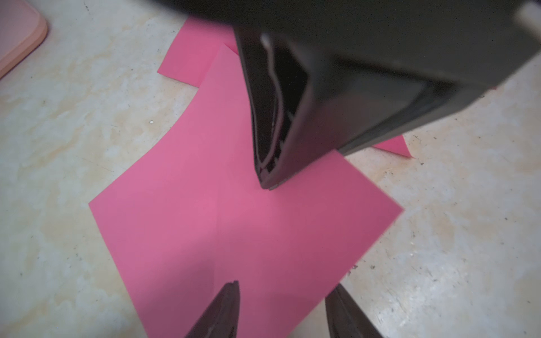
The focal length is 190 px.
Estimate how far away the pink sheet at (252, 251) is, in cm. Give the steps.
Real size ≈ 17.6 cm
Endpoints: (147, 153), (312, 307)
Apparent size = sqrt((312 - 147)^2 + (307 - 153)^2) = 226 px
Distance = focal length * real size / apparent size = 190 * 17.6 / 226 = 14.8 cm
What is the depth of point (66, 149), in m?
0.182
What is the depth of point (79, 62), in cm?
21.4
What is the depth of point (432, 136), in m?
0.143
